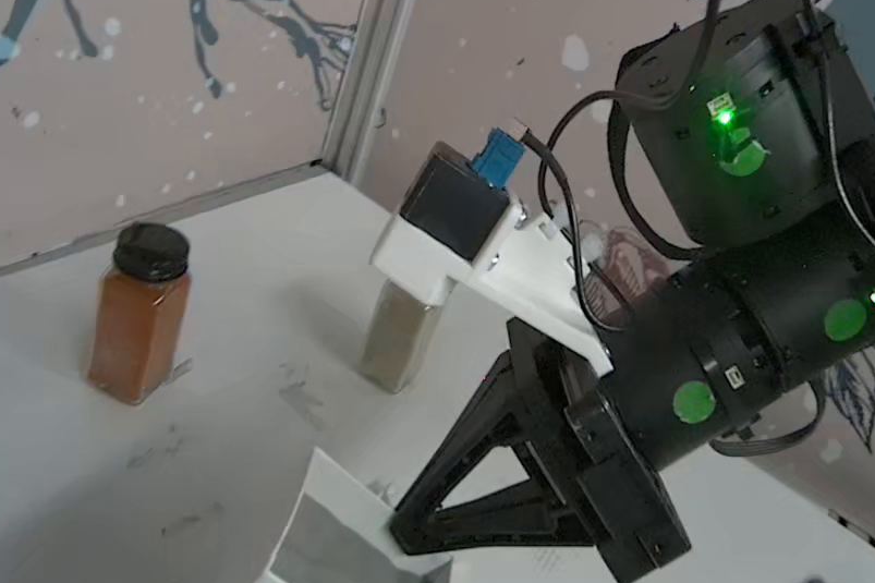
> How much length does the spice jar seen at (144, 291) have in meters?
It's 0.112 m long.
